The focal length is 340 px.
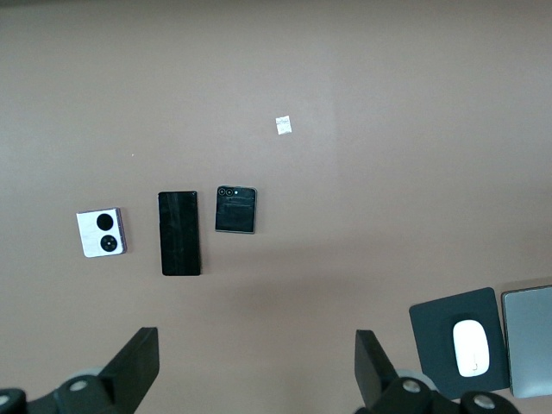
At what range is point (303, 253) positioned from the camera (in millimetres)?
621

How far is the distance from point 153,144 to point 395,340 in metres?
0.581

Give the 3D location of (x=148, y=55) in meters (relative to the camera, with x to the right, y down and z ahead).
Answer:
(-0.228, -0.272, 0.582)

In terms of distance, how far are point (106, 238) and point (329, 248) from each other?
414 millimetres

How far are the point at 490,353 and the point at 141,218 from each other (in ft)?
2.328

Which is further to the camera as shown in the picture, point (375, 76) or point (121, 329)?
point (121, 329)

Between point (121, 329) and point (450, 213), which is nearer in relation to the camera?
point (450, 213)

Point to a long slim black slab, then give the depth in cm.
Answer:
(179, 233), 61.7 cm

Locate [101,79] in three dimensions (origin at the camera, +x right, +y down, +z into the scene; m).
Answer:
(-0.315, -0.233, 0.589)

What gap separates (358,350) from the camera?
0.140 m

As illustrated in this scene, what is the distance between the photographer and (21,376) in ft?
2.178

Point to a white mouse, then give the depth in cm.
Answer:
(473, 347), 61.9 cm

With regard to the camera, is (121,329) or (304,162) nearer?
(304,162)

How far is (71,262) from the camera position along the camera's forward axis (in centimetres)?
63.4

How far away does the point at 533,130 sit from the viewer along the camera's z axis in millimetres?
583

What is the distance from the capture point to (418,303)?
627 mm

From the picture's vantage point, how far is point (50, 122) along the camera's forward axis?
1.972 feet

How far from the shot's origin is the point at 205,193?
2.008 ft

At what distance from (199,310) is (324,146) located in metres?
0.387
